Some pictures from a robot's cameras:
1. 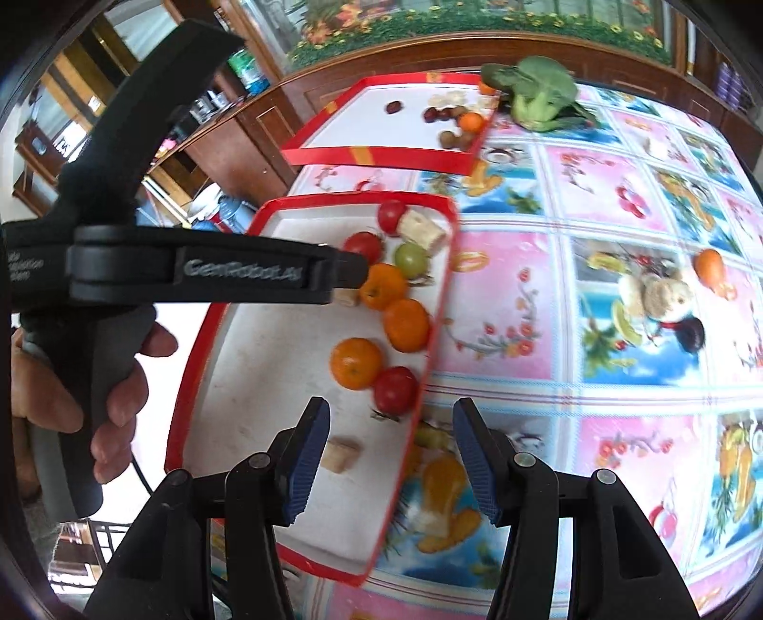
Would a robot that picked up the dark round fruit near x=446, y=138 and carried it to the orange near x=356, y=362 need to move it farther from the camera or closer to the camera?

Closer.

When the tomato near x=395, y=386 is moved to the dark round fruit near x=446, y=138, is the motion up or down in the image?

Up.

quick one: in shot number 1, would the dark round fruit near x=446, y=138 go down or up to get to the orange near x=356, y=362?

Down.

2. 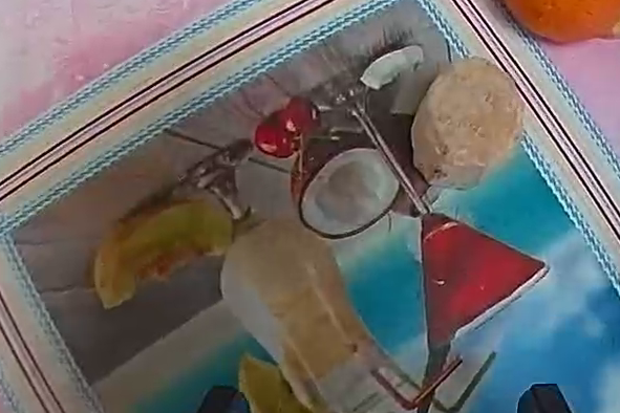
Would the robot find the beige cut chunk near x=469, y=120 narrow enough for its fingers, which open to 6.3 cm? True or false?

True.

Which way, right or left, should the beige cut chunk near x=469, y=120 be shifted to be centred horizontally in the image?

Left.

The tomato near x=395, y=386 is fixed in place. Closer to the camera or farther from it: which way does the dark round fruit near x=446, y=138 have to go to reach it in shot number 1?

Closer.

